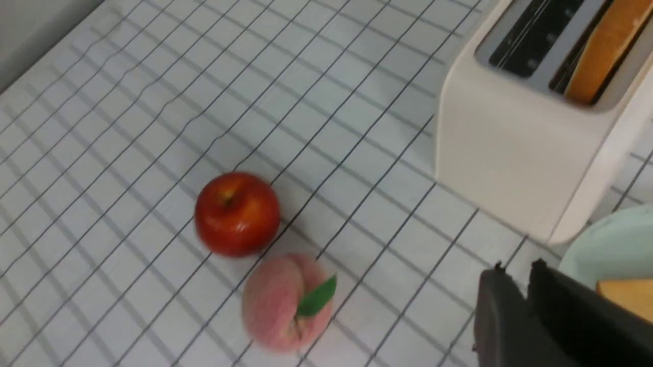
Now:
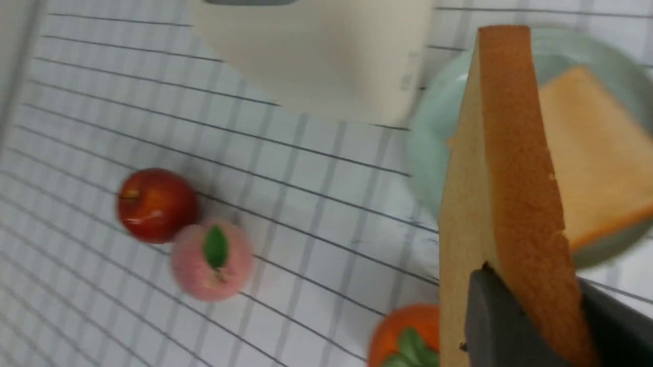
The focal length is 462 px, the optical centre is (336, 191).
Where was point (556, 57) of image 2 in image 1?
out of view
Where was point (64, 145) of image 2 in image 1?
[131, 96]
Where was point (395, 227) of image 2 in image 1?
hidden
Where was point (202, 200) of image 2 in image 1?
[283, 223]
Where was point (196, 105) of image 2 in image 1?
[307, 124]
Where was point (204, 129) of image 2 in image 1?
[309, 152]
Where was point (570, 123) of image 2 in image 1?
out of view
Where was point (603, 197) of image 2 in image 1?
out of view
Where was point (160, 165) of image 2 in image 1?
[244, 166]
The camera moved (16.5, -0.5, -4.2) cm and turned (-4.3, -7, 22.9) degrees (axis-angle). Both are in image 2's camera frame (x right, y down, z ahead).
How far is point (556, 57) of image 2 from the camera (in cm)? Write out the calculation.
In image 1: out of view, so can't triangulate
Estimated depth: about 37.1 cm
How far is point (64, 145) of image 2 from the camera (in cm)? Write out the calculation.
In image 1: (131, 96)
Lens distortion: small
Without the rotation = (131, 96) rotated by (4.3, 7, -22.9) degrees = (166, 140)
Parallax in x = 166 - 64 = 102 px
Pixels from centre = 166 - 336 = -170 px
Depth = (focal length * move right - pixels from centre * move ahead) / parallax = (462 * 16.5 - (-170) * (-4.2)) / 102 = (7623 - 714) / 102 = 6909 / 102 = 67.7 cm
